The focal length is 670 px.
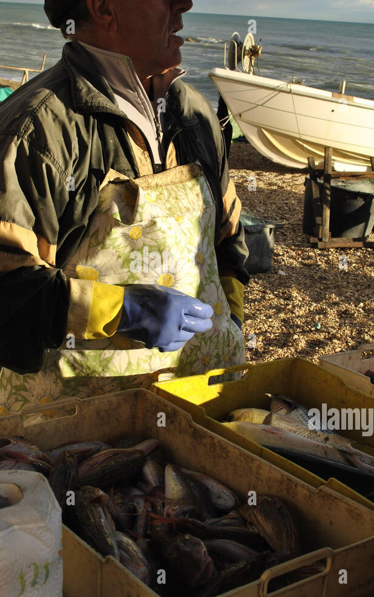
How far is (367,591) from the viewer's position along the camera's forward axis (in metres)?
1.56

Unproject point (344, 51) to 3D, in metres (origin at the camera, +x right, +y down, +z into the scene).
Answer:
(15.94, -25.19, 68.25)

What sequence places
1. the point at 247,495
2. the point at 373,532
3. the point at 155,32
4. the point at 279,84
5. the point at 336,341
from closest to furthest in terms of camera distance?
the point at 373,532 → the point at 247,495 → the point at 155,32 → the point at 336,341 → the point at 279,84

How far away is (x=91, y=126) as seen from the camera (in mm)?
2150

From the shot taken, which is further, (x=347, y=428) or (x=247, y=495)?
(x=347, y=428)

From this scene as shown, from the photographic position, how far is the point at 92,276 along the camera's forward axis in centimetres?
220

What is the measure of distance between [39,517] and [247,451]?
968 millimetres

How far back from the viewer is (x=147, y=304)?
2108 mm

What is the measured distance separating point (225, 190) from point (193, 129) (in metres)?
0.31

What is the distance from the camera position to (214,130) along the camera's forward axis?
2.68 m

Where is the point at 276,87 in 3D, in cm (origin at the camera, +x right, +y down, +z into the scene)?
(175, -414, 1313)

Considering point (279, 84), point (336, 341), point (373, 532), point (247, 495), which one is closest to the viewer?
point (373, 532)

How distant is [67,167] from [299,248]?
7.60 meters

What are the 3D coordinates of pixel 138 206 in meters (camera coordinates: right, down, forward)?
(-0.16, -0.30, 2.21)

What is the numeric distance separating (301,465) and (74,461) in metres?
0.69

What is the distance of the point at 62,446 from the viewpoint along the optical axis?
6.94ft

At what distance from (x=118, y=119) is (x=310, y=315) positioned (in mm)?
5288

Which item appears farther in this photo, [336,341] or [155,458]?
[336,341]

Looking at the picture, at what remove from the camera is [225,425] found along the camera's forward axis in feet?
6.95

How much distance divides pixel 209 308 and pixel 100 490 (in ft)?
2.28

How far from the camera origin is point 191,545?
160 cm

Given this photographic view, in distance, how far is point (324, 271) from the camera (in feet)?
28.2
